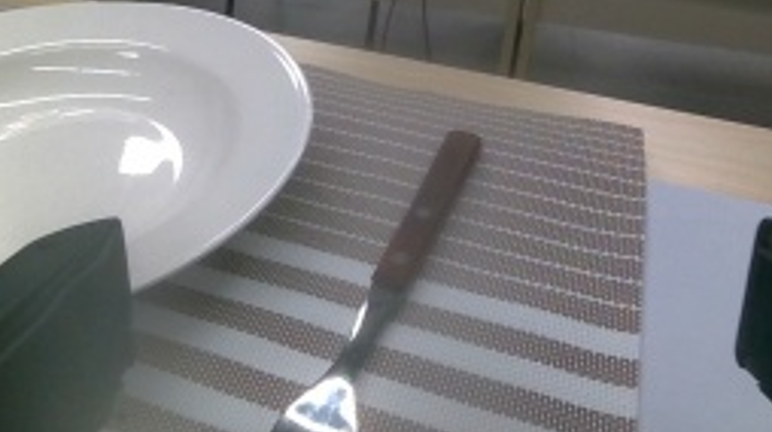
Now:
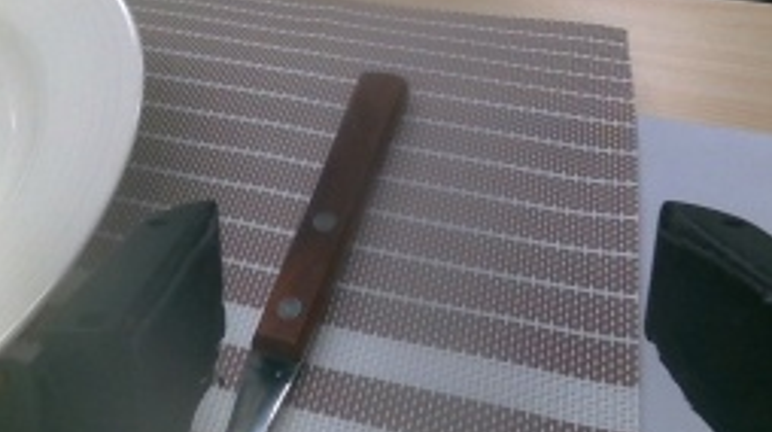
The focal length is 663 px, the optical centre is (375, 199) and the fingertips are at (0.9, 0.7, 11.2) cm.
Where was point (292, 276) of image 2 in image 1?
[401, 242]
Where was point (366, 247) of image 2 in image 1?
[448, 237]
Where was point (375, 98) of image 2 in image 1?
[458, 148]
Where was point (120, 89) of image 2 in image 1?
[294, 120]
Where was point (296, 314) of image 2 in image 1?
[404, 263]
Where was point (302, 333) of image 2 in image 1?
[406, 277]
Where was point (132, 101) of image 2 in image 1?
[302, 128]
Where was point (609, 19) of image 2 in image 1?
[629, 122]
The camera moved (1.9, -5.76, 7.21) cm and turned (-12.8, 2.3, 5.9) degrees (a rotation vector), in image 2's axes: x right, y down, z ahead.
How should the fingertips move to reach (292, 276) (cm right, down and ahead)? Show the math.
In image 1: (401, 242)
Lens distortion: small
With the camera's turn undone = (401, 242) rotated by (12.8, -2.3, -5.9) degrees = (371, 92)
Parallax in y = 92 - 276 = -184 px
Pixels from centre = 92 - 199 = -107 px
Depth = (focal length * move down - pixels from centre * move ahead) / parallax = (663 * (-5.76) - (-107) * 7.21) / (-184) = (-3818.88 - (-771.47)) / (-184) = -3047.41 / (-184) = 16.6 cm
Right of the camera = (x - centre x) * depth / focal length = (292 - 375) * 16.6 / 663 = -2.1 cm
Down from the camera = (y - centre y) * depth / focal length = (276 - 199) * 16.6 / 663 = 1.9 cm
Offset = (right, down, depth) - fingertips = (-2.1, 1.9, 16.6) - (0.9, 0.7, 11.2) = (-3.0, 1.2, 5.4) cm
Would the fingertips close on that exact spot? no
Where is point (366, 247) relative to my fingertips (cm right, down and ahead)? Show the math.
In image 1: (448, 237)
Lens distortion: small
With the camera's turn undone = (448, 237) rotated by (12.8, -2.3, -5.9) degrees = (418, 82)
Parallax in y = 82 - 247 = -165 px
Pixels from centre = 82 - 199 = -117 px
Depth = (focal length * move down - pixels from centre * move ahead) / parallax = (663 * (-5.76) - (-117) * 7.21) / (-165) = (-3818.88 - (-843.57)) / (-165) = -2975.31 / (-165) = 18.0 cm
Right of the camera = (x - centre x) * depth / focal length = (366 - 375) * 18.0 / 663 = -0.2 cm
Down from the camera = (y - centre y) * depth / focal length = (247 - 199) * 18.0 / 663 = 1.3 cm
Offset = (right, down, depth) - fingertips = (-0.2, 1.3, 18.0) - (0.9, 0.7, 11.2) = (-1.1, 0.6, 6.8) cm
Would the fingertips close on that exact spot? no
